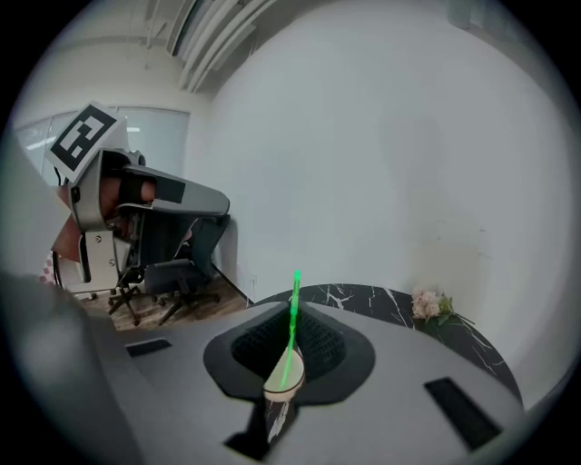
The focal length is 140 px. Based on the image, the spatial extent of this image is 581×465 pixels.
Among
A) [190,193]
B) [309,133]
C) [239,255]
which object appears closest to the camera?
[190,193]

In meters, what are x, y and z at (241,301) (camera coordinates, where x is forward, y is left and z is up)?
(1.461, 0.593, -0.779)

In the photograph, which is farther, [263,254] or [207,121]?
[207,121]

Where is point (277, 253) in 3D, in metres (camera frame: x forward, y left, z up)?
(0.932, 0.107, -0.130)

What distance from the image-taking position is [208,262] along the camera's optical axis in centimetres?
118.4

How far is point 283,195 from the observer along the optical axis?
813 millimetres

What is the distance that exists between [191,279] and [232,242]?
1.765 ft

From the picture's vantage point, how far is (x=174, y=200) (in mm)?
92

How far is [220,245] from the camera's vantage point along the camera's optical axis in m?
1.61

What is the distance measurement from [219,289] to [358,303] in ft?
5.75

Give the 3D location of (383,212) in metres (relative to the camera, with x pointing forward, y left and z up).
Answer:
(0.488, -0.359, 0.087)

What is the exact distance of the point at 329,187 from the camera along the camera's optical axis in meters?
0.62

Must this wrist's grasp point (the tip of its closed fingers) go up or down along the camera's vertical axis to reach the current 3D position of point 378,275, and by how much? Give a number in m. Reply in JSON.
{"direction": "down", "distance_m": 0.124}

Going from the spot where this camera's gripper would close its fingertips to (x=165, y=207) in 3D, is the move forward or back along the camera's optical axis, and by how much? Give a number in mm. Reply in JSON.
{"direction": "back", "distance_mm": 19}

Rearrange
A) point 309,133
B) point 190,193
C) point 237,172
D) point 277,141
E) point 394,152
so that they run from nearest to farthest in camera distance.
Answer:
1. point 190,193
2. point 394,152
3. point 309,133
4. point 277,141
5. point 237,172

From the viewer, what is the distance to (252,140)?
92.3 centimetres

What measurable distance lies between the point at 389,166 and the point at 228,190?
131.1cm

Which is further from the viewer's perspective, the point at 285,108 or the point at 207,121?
the point at 207,121

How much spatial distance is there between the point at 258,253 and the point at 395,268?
92.0 cm

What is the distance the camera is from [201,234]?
4.389 feet

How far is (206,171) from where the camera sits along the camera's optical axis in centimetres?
159.4

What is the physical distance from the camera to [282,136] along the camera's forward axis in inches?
29.19

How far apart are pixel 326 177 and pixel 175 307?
177.8 cm

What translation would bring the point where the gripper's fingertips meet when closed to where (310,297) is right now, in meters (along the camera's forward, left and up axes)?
(0.399, -0.073, -0.189)

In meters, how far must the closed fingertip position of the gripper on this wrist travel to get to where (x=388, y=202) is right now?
0.55

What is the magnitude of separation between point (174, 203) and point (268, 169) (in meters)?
0.88

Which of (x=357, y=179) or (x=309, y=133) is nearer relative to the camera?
(x=357, y=179)
